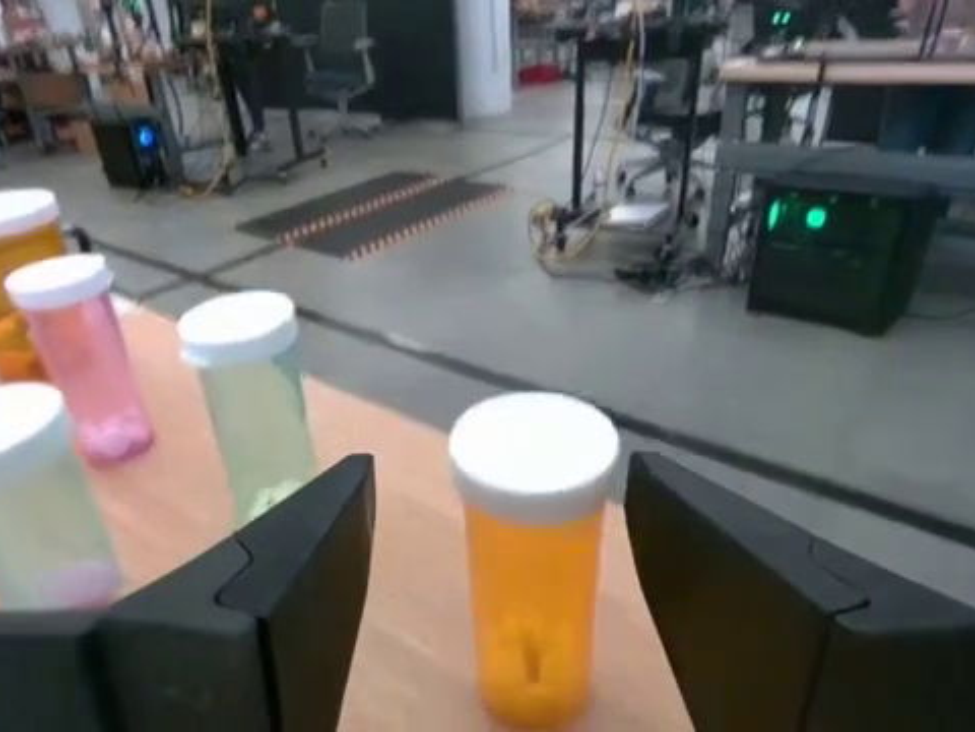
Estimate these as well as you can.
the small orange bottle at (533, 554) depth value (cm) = 10
